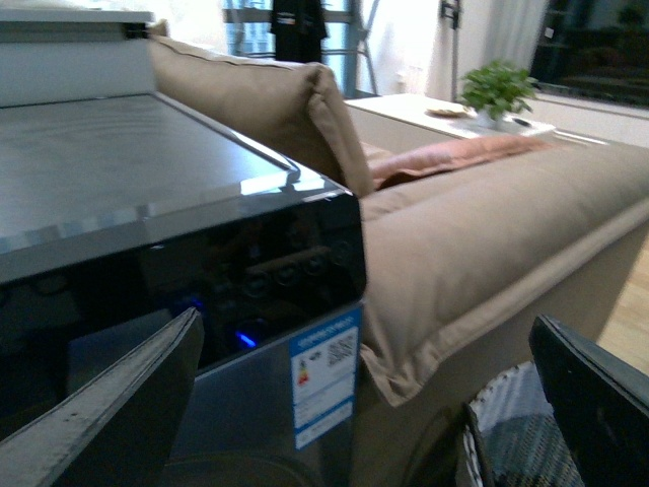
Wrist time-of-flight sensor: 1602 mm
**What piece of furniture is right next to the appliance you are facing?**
A beige sofa

**If the end effector wanted to touch the blue-white label at (327, 376), how should it shift along each of its own axes in centimetres? No need to be exact.**
Left: 1 centimetre, down: 20 centimetres, forward: 17 centimetres

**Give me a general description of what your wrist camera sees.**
A metallic grey appliance with a glossy black control panel and a glowing blue light stands beside a beige sofa with cushions. Behind the sofa there is a white surface with a green potted plant, and a dark garment hangs near a window. Two dark gripper fingers show at the lower left and right edges.

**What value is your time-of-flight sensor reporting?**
1602 mm

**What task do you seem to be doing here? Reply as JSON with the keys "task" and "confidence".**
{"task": "unclear; the open gripper is near the front of an appliance and is holding nothing visible", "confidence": "low"}

